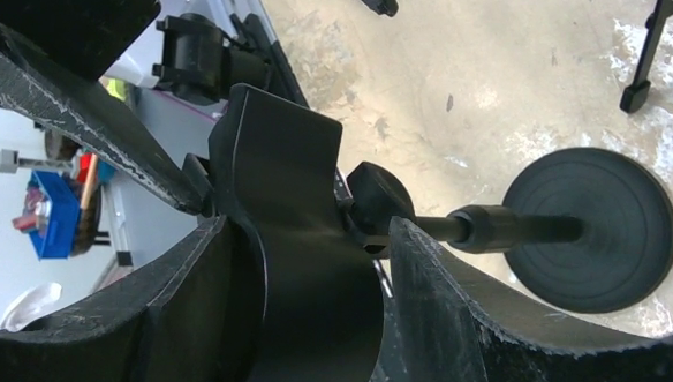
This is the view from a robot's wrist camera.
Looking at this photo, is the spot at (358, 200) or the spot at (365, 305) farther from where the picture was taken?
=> the spot at (358, 200)
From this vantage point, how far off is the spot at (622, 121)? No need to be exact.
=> 13 in
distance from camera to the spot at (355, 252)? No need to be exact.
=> 6 in
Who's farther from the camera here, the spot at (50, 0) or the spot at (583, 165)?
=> the spot at (583, 165)
